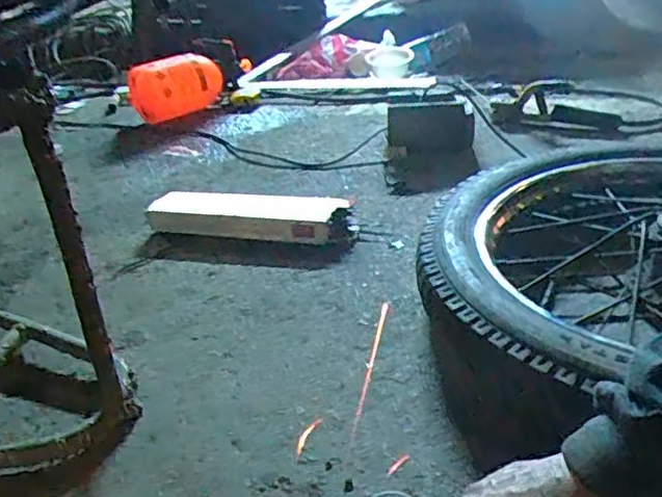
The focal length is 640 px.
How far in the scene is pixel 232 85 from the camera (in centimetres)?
157.1

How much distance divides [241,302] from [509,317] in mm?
364

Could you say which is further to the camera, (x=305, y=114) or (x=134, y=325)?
(x=305, y=114)

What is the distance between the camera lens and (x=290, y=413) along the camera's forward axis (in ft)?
2.12

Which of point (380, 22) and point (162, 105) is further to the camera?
point (380, 22)

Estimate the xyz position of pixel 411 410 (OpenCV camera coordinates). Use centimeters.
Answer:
(7.9, 16.0, 62.7)

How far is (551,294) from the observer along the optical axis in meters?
0.75

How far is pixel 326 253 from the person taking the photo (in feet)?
2.94

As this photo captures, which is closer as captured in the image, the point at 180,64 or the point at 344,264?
the point at 344,264

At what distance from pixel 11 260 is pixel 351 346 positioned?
0.59m

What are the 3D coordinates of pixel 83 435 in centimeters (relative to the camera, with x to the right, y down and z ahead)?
(-24.4, 18.4, 62.7)

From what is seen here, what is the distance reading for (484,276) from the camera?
0.66 meters

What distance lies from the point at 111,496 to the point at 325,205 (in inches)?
19.83

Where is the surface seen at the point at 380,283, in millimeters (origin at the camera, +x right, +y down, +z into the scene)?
(65, 45, 825)

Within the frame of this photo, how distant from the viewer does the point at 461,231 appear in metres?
0.73

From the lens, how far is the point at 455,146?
3.807 feet

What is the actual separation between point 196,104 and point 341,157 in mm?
517

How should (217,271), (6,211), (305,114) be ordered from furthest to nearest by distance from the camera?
(305,114) → (6,211) → (217,271)

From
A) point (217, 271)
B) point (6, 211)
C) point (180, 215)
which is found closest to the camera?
point (217, 271)

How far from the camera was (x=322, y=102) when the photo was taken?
4.895 feet

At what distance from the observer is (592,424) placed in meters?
0.34

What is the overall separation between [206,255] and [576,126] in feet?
2.41

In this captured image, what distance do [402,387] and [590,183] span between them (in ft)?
1.35
